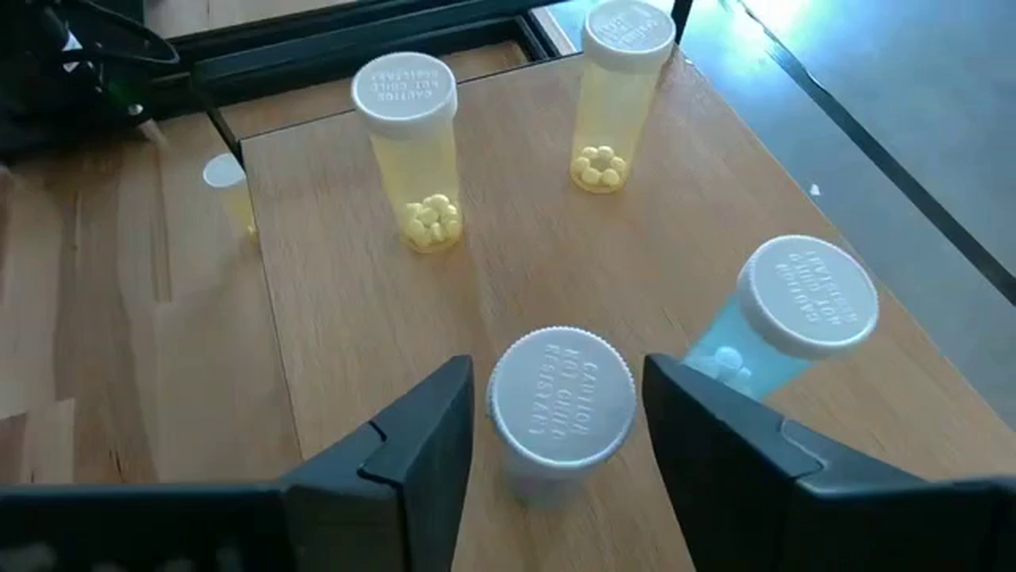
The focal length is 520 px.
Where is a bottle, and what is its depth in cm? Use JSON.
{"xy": [404, 85], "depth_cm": 13.1}
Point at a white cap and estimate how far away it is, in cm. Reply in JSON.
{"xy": [805, 288], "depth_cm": 10.2}
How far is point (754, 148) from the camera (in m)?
0.201
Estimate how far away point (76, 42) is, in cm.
36.7
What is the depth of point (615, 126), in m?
0.165
